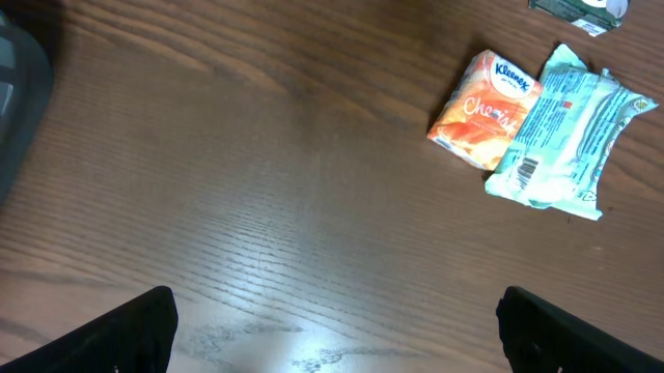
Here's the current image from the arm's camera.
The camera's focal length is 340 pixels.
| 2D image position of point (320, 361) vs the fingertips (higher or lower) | lower |
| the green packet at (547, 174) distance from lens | 25 cm |
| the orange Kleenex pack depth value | 24 cm |
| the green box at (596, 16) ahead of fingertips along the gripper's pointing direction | 21 cm |
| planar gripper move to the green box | right: 20 cm, up: 8 cm |
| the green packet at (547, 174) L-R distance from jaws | right: 16 cm |
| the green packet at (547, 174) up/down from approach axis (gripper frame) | down: 3 cm |
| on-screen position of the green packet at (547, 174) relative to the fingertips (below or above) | above |
